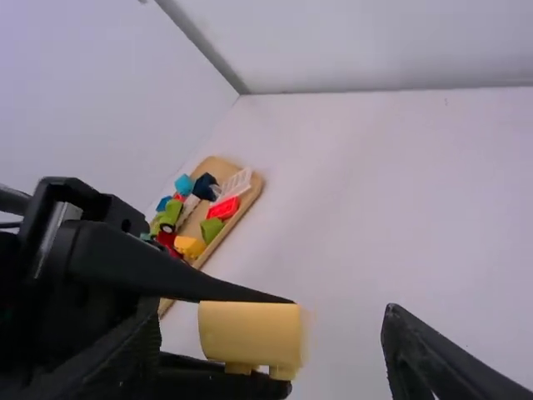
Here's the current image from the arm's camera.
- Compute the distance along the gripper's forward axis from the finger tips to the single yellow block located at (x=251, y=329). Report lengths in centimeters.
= 0.5
